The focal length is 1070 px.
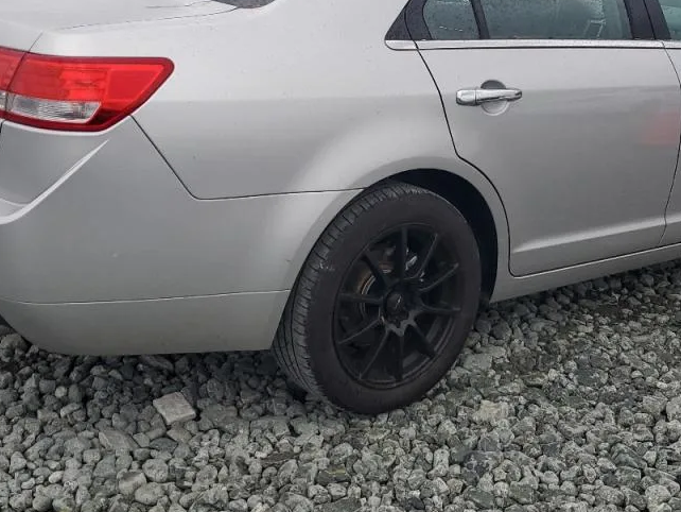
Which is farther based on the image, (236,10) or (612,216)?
(612,216)

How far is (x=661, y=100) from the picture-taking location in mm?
3494

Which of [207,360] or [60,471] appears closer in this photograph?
[60,471]

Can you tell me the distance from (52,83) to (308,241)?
2.44 ft

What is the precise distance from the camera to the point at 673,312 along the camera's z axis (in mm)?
4027

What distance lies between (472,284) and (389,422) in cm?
47

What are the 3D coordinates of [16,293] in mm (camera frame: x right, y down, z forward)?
(-785, 88, 2670)

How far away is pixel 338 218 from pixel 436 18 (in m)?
0.68

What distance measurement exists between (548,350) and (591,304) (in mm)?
475

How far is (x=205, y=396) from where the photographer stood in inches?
131

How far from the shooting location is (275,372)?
3469mm

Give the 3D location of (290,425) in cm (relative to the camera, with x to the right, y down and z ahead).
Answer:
(-14, 49, 317)

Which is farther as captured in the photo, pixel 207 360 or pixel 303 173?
pixel 207 360

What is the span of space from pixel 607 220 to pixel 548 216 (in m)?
0.29

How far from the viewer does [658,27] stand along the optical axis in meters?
3.59

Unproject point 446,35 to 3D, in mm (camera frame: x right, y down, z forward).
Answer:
(307, -641, 3065)

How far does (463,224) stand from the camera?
10.2 feet

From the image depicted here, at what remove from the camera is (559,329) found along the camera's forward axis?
386cm

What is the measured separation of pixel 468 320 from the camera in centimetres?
324

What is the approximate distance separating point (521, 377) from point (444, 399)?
0.31 meters

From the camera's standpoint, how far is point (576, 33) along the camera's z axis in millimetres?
3378
